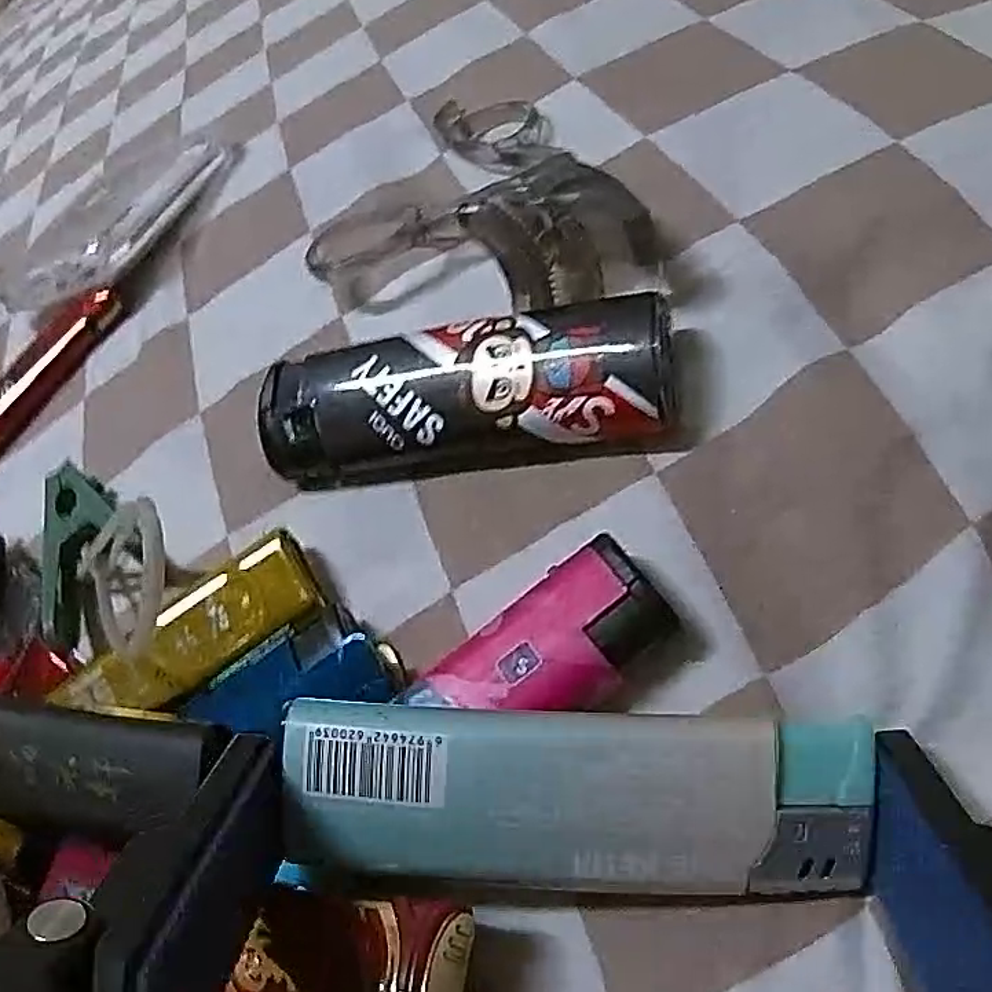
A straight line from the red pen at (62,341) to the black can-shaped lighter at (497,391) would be 156 mm long.
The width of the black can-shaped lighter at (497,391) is 26 mm.
